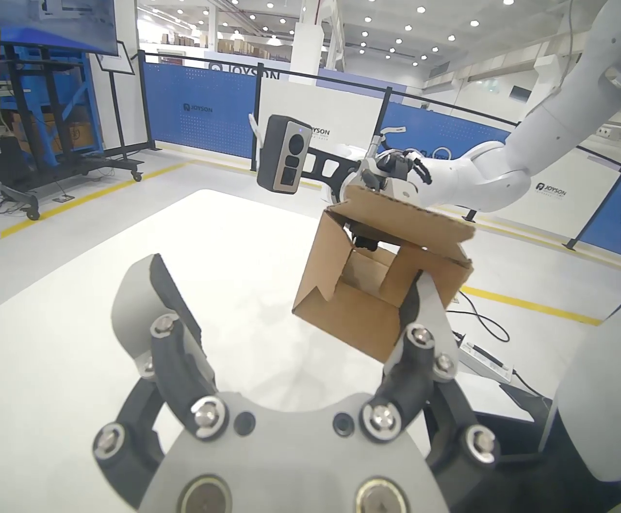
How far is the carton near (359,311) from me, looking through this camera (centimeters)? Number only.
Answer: 14.4
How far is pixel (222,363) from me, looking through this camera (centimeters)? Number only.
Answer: 29.9
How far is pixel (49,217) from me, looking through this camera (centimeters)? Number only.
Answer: 149.2
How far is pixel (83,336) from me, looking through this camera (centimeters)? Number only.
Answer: 28.4
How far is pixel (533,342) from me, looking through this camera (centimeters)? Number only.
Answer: 131.2
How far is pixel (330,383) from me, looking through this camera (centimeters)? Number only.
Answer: 30.6
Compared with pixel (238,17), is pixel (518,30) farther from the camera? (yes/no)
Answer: no
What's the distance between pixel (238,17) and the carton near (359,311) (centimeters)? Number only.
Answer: 635.8
